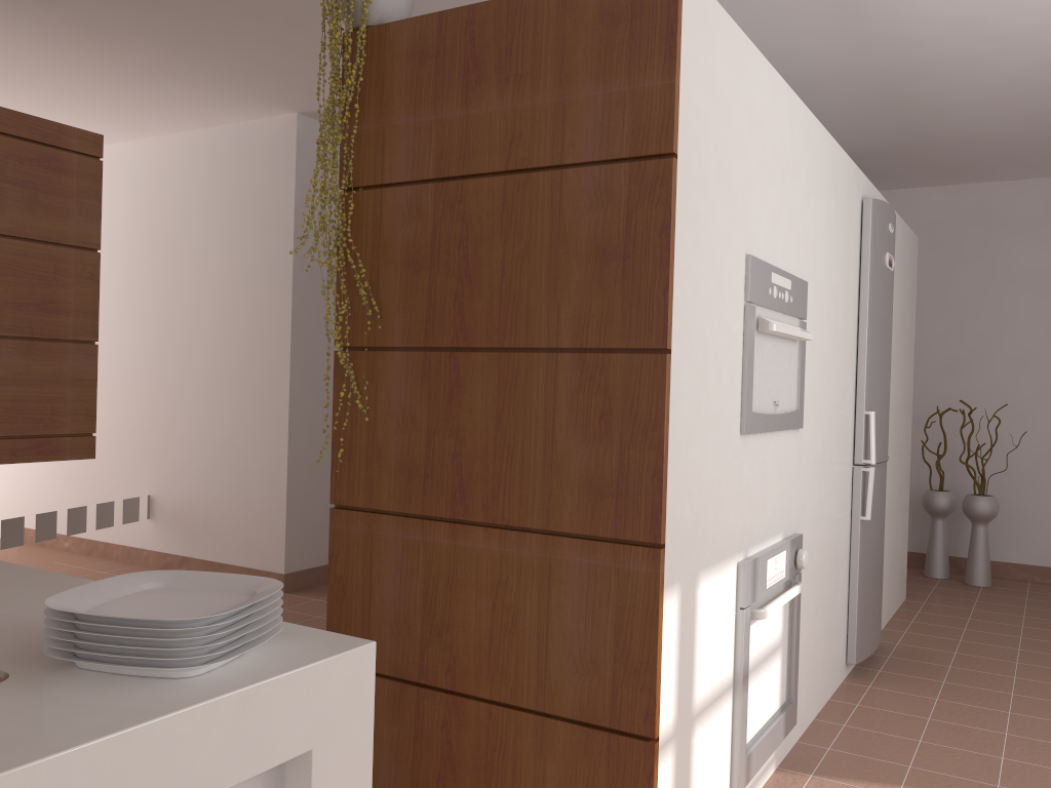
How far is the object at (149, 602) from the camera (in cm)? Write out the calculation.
Edge pixels: (55, 594), (281, 594)
Real span ≈ 26.1 cm
Apparent span = 281 − 55 = 226 px
Focal length ≈ 910 px
Depth = focal length × real span / apparent span = 910 × 26.1 / 226 = 105.1 cm
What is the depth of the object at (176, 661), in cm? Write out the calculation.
Edge pixels: (45, 643), (277, 632)
Real span ≈ 26.8 cm
Apparent span = √((277 − 45)² + (643 − 632)²) = 232 px
Depth = focal length × real span / apparent span = 910 × 26.8 / 232 = 105.1 cm
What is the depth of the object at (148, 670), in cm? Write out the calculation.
Edge pixels: (44, 651), (274, 636)
Real span ≈ 26.7 cm
Apparent span = √((274 − 44)² + (651 − 636)²) = 230 px
Depth = focal length × real span / apparent span = 910 × 26.7 / 230 = 105.6 cm
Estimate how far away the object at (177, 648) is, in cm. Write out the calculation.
Edge pixels: (45, 644), (273, 635)
Real span ≈ 26.4 cm
Apparent span = √((273 − 45)² + (644 − 635)²) = 228 px
Depth = focal length × real span / apparent span = 910 × 26.4 / 228 = 105.4 cm
